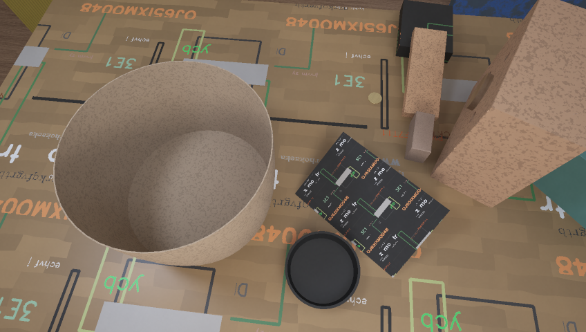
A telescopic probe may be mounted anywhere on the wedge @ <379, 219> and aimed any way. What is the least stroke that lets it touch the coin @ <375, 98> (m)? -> 0.08
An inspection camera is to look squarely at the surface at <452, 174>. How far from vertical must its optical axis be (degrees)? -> 90
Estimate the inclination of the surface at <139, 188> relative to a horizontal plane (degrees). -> 0
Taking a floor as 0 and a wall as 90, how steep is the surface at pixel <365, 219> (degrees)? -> 25
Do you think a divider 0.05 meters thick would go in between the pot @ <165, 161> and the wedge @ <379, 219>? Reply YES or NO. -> NO
